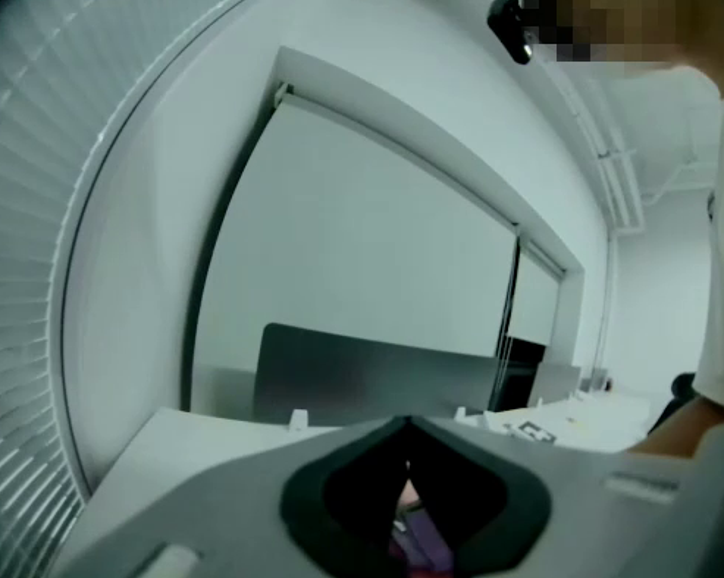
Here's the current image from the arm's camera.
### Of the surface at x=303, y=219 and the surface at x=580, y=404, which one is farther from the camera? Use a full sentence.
From the camera's viewpoint, the farther of the surface at x=580, y=404 and the surface at x=303, y=219 is the surface at x=580, y=404.

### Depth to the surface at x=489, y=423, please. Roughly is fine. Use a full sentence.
In camera coordinates, the surface at x=489, y=423 has a depth of 63 cm.

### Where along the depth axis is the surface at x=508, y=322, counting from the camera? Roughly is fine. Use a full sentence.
The estimated depth of the surface at x=508, y=322 from the camera is 114 cm.

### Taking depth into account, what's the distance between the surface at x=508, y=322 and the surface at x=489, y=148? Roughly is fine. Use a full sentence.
The estimated distance from the surface at x=489, y=148 to the surface at x=508, y=322 is 96 cm.

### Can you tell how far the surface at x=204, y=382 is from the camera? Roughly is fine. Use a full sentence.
From the viewpoint of this photo, the surface at x=204, y=382 is 58 cm away.

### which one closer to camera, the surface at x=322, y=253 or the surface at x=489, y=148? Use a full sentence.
In this photo, of the surface at x=322, y=253 and the surface at x=489, y=148, the one closer to the camera is the surface at x=322, y=253.

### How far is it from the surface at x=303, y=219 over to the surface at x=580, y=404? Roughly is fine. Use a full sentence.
The actual distance between the surface at x=303, y=219 and the surface at x=580, y=404 is close to 195 cm.

